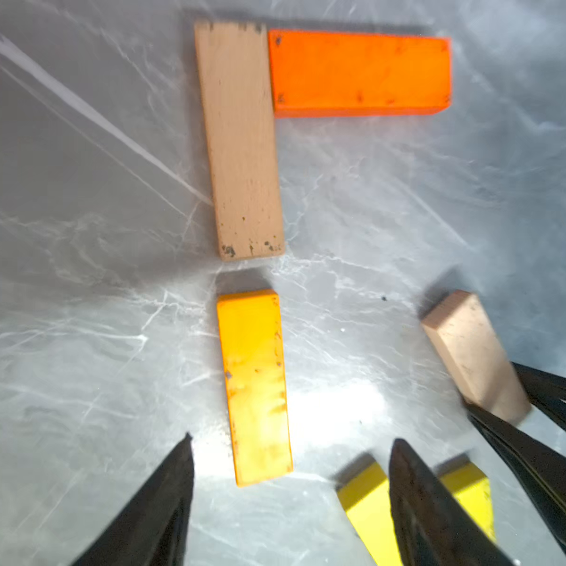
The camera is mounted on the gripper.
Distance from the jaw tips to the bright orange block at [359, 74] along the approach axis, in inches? 4.1 in from the fingertips.
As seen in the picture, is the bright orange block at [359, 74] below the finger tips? No.
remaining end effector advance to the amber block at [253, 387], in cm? Looks like 4.8 cm.
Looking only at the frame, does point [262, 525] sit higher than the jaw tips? No.
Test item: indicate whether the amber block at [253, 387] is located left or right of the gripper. Left, that's it.
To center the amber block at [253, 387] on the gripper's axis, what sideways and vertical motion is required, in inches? The sideways and vertical offset from the gripper's axis to the amber block at [253, 387] is 0.8 in to the left and 0.8 in down.
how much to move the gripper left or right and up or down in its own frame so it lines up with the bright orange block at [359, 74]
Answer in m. The gripper should go 0.029 m to the right and 0.100 m up.
